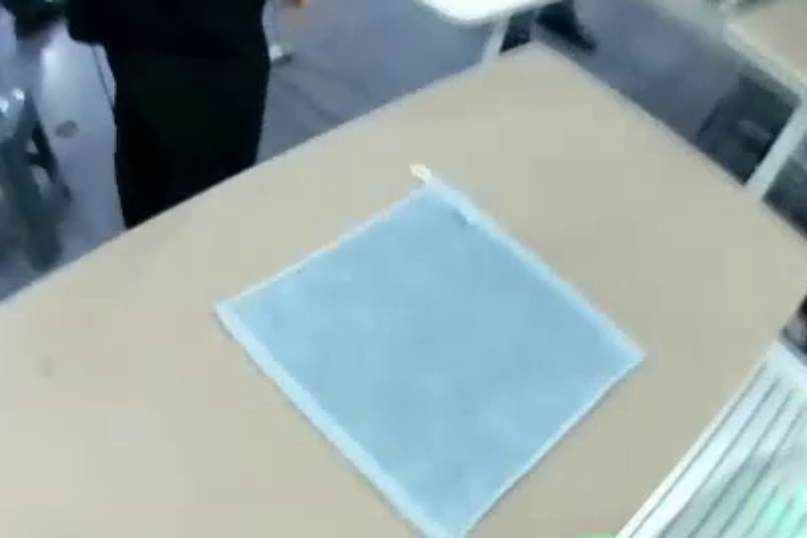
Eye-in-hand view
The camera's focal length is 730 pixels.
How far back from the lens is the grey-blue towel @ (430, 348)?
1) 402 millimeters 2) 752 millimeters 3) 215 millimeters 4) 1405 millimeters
2
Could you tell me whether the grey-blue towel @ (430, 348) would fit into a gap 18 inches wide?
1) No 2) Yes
2
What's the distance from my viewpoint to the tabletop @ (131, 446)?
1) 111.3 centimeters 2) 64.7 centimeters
2
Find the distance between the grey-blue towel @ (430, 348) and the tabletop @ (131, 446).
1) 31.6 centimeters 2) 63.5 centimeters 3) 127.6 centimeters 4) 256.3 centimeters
1
